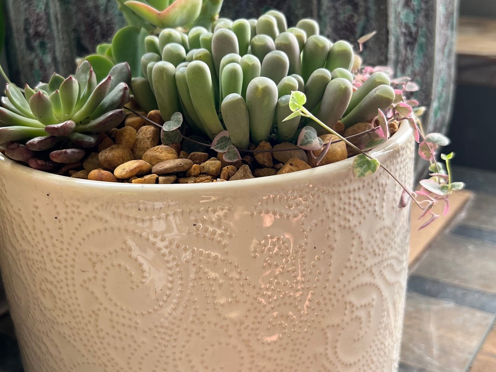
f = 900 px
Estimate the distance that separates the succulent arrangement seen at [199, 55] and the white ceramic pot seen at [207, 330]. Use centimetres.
My estimate is 8.7 centimetres.
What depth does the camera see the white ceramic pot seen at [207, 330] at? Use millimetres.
269 millimetres or so.
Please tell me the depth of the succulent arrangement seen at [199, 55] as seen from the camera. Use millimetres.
Approximately 289 millimetres.
